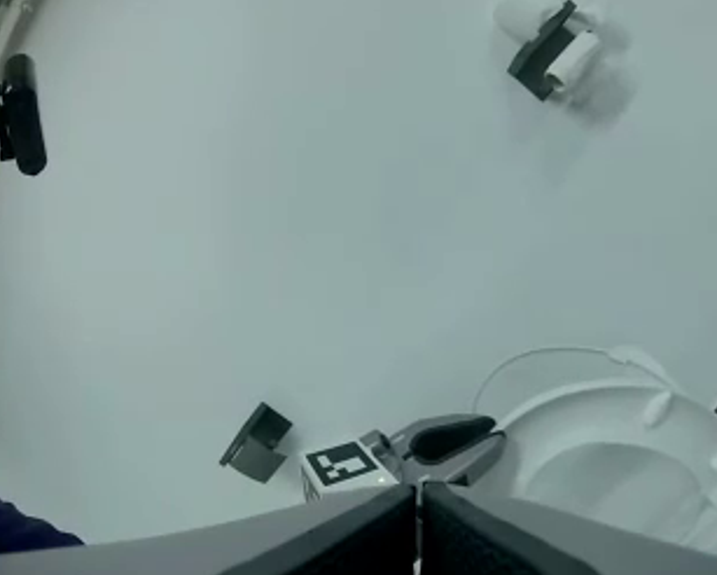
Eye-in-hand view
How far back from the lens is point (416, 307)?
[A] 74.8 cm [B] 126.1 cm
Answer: [A]
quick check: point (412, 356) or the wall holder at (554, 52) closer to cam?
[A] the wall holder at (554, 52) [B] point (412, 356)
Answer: [A]
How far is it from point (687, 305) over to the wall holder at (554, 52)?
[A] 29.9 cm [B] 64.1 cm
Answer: [B]
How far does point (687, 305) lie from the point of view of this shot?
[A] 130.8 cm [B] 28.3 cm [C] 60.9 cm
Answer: [C]
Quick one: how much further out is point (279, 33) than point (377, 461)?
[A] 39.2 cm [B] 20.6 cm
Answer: [A]
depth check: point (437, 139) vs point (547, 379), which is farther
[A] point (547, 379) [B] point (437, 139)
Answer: [B]
